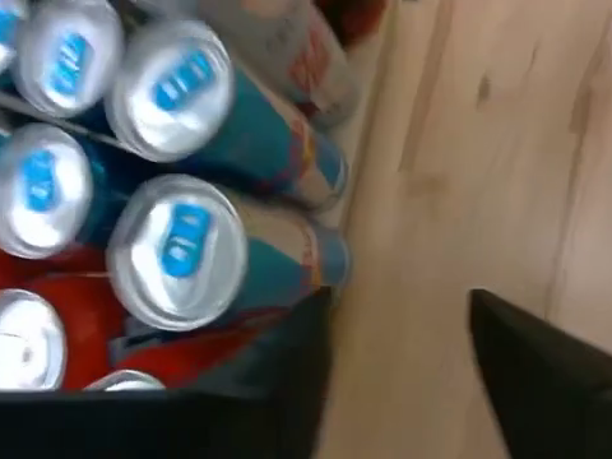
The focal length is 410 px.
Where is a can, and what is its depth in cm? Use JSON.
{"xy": [195, 114], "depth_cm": 14.4}
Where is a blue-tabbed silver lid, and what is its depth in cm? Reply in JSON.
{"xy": [177, 246], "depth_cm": 14.2}
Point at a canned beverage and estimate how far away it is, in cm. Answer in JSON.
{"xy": [70, 42], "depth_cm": 16.3}
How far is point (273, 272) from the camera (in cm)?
15.9
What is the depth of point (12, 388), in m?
0.171
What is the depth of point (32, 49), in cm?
16.8
